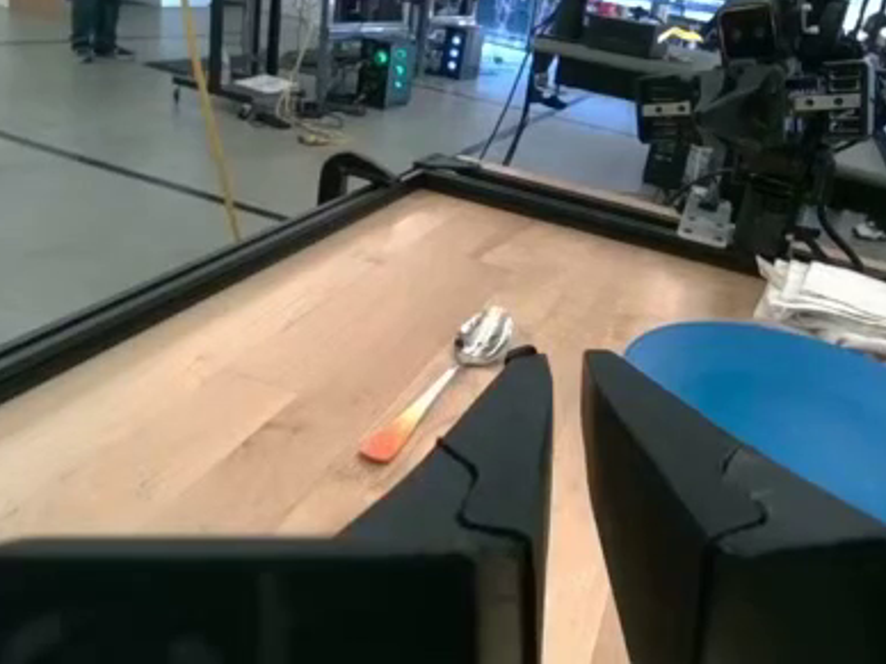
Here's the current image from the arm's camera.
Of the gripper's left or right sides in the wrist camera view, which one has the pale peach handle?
left
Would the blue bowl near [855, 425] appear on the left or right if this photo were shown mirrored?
left
